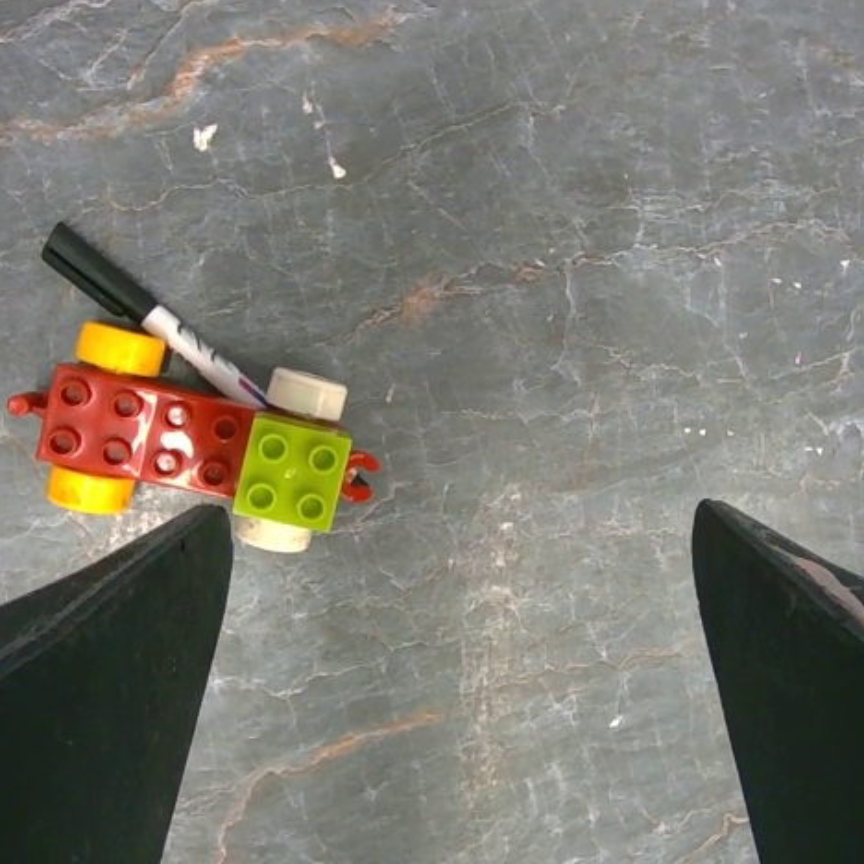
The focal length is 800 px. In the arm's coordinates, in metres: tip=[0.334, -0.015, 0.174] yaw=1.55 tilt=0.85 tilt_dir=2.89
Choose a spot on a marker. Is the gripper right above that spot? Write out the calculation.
Marker: pixel (106, 283)
Going straight down, the gripper lands at: (366, 453)
Error right in the picture ≈ -0.086 m
Error up in the picture ≈ 0.059 m
Picture right, in the arm's axes = (cos(yaw), sin(yaw)) = (cos(1.55), sin(1.55)) = (0.021, 1.000)
Picture up, in the arm's axes = (-sin(yaw), cos(yaw)) = (-1.000, 0.021)
Move = error right * picture right + error up * picture up = -0.086 * (0.021, 1.000) + 0.059 * (-1.000, 0.021) = (-0.061, -0.085) m
New position = tip + move = (0.334, -0.015) + (-0.061, -0.085) = (0.273, -0.100) m
Length of the move = sqrt((-0.061)^2 + (-0.085)^2) = 0.105 m
Lined up (within 0.02 m)? 0.105 >= 0.02, so no
